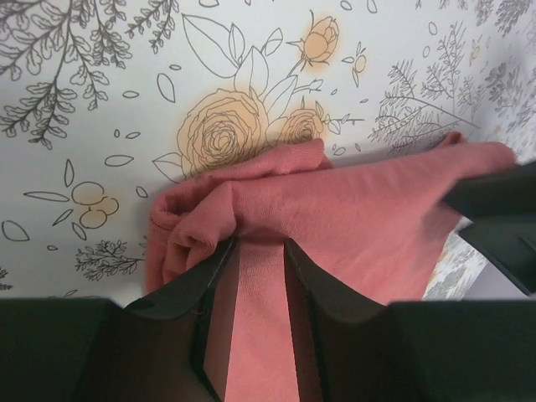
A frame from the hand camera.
With the gripper as reference, the cloth seen at (378,242) sits to the right.
The fingertips would draw level with the cloth seen at (378,242) after a forward move of 3 cm.
